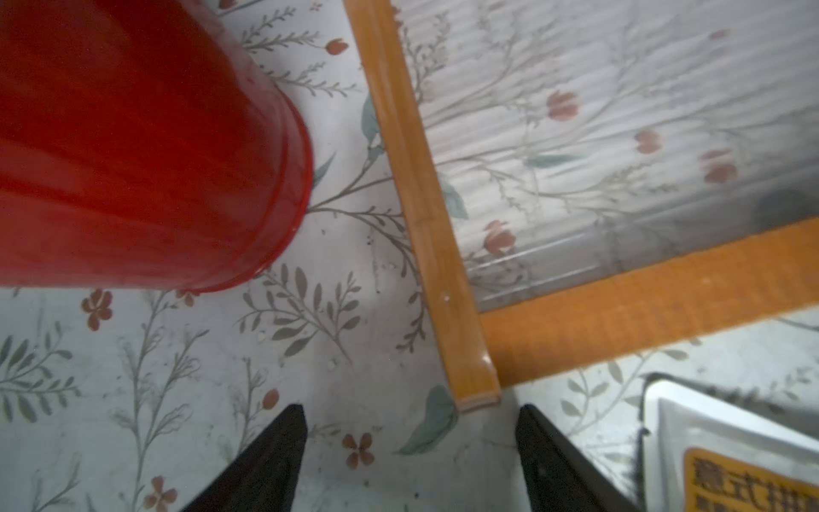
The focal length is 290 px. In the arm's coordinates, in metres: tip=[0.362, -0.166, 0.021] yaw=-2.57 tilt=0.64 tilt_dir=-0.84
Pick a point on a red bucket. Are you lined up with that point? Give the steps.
Red bucket: at (158, 157)
Where the gripper would land if lowered straight down: (411, 408)
Error right in the image ≈ -0.050 m
Error up in the image ≈ 0.064 m
Image right, in the arm's axes = (cos(yaw), sin(yaw)) = (cos(-2.57), sin(-2.57)) = (-0.841, -0.541)
Image up, in the arm's axes = (-sin(yaw), cos(yaw)) = (0.541, -0.841)
Move = error right · image right + error up · image up = -0.050 · (-0.841, -0.541) + 0.064 · (0.541, -0.841) = (0.077, -0.027) m
Target = tip + move = (0.362, -0.166) + (0.077, -0.027) = (0.439, -0.193) m
Length of the move = √(0.077² + (-0.027)²) = 0.082 m
Lined up (within 0.02 m)? 0.082 ≥ 0.02, so no
